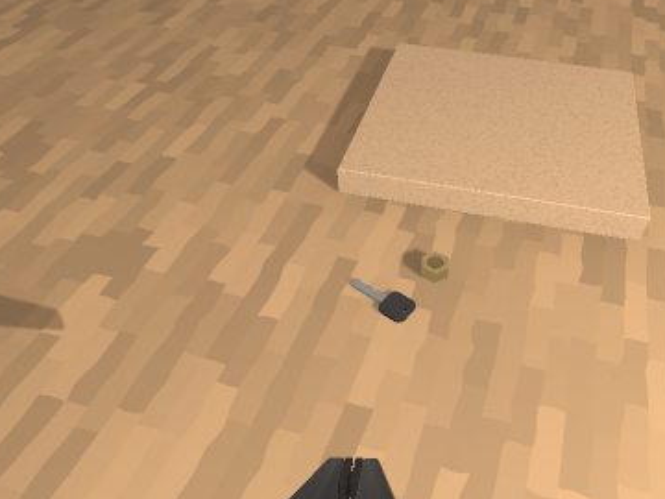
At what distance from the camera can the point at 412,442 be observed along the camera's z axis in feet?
0.91

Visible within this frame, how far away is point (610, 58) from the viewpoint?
592 mm

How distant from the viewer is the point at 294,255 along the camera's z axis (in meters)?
0.39

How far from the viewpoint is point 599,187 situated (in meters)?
0.39

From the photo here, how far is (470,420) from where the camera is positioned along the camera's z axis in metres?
0.28

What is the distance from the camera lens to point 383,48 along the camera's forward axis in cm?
62.7

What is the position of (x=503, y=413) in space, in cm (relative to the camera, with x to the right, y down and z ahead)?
(10.3, 9.8, 28.4)

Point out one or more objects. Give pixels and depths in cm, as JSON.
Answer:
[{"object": "key", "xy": [388, 302], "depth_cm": 34.9}, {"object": "nut", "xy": [438, 270], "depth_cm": 35.7}, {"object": "box", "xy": [503, 141], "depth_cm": 44.2}]

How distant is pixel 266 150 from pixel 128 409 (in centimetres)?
26.7

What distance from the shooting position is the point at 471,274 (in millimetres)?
366

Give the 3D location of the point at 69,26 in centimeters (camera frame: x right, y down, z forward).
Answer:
(-30.6, -25.7, 69.4)

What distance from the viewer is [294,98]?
55.5 cm
